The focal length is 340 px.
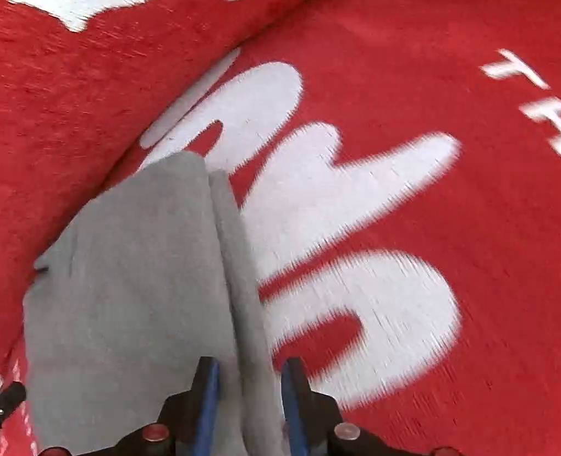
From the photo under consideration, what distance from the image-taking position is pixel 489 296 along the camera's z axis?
12.9cm

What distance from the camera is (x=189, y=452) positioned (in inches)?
2.84

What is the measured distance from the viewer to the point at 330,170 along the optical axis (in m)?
0.182

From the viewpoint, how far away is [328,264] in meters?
0.170

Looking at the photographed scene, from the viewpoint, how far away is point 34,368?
0.216 metres

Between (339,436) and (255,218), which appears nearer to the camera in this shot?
(339,436)

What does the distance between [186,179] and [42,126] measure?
0.364 feet

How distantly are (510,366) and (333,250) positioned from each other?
104 millimetres

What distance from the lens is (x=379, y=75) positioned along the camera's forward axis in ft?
0.584

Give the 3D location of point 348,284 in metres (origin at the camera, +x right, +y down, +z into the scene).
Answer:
(0.034, 0.027, 0.162)

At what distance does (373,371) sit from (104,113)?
22.3cm

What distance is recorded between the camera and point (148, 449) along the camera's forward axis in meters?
0.068

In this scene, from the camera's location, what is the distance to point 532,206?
127 mm

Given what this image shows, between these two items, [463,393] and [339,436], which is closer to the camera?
[339,436]

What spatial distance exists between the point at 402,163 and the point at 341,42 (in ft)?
0.311

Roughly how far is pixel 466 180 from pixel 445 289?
0.171 ft

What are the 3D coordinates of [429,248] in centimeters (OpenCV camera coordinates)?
(6.9, 0.7, 14.7)

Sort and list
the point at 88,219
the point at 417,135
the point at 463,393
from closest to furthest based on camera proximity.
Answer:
the point at 463,393
the point at 417,135
the point at 88,219

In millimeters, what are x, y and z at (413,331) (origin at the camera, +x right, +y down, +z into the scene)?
(62, 45, 143)

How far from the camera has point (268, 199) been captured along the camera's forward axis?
19.7cm

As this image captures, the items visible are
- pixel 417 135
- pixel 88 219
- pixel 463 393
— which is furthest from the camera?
pixel 88 219

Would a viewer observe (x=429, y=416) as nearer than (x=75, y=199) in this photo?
Yes

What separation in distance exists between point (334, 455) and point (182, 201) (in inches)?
5.55
